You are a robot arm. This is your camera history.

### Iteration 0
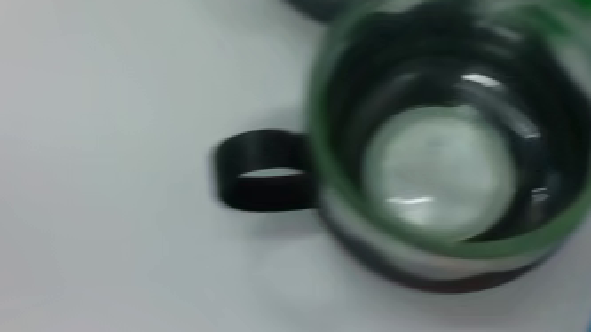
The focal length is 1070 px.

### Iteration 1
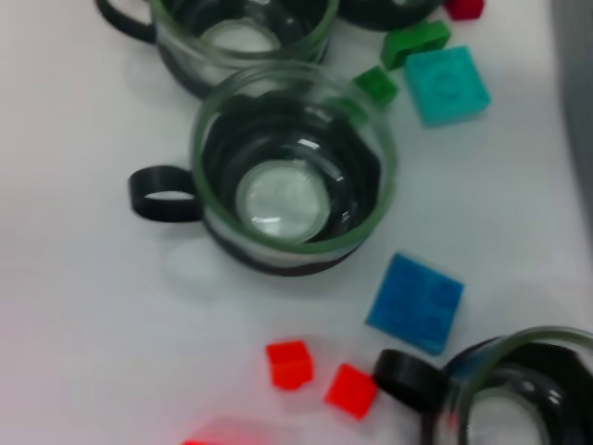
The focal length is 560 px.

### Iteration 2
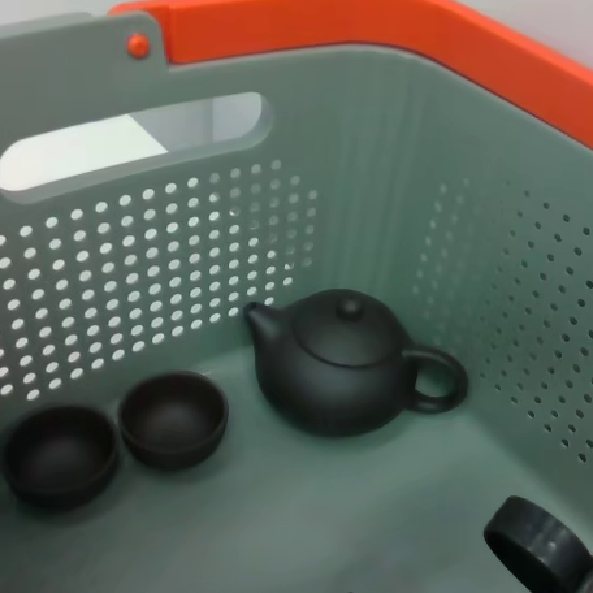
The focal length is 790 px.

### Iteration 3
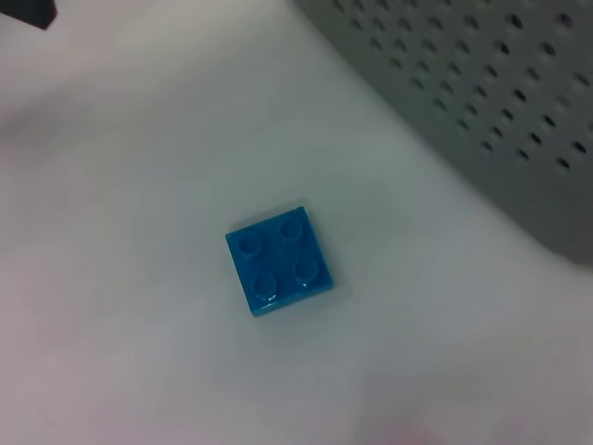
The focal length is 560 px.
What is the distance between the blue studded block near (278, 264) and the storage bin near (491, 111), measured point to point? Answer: 8.9 cm.
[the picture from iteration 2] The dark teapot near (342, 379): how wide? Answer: 8.8 cm.
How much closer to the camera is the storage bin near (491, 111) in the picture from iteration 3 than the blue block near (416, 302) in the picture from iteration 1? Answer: 5.9 cm.
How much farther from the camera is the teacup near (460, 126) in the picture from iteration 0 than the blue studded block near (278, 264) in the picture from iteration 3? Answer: 9.3 cm.
